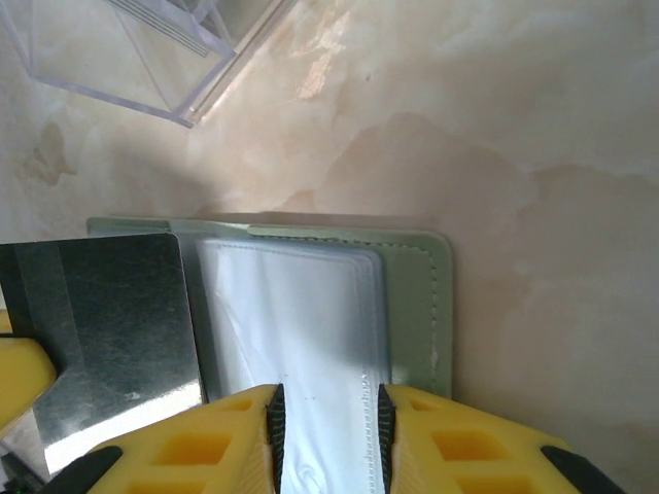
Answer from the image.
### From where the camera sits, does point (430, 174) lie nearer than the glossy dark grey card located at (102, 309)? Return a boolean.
true

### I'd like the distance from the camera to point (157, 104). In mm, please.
The depth is 133 millimetres.

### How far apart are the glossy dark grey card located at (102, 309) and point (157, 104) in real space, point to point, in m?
Somewhere around 0.068 metres.

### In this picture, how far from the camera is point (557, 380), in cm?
8.0 centimetres.

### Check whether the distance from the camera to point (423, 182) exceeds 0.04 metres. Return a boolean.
true

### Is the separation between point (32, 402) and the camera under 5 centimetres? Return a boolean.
false

